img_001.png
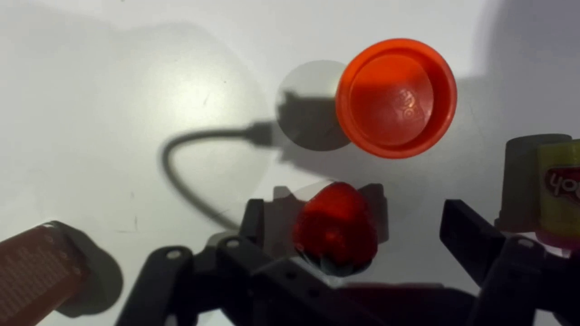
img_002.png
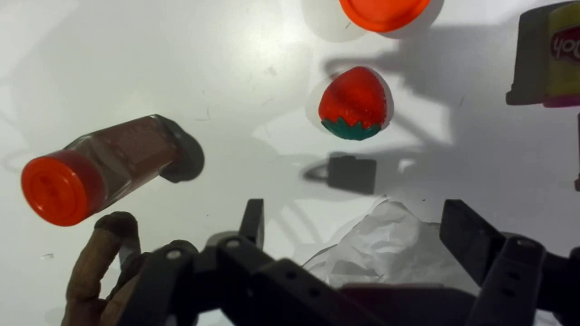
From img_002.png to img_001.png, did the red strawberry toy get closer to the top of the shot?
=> No
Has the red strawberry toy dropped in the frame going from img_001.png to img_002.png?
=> No
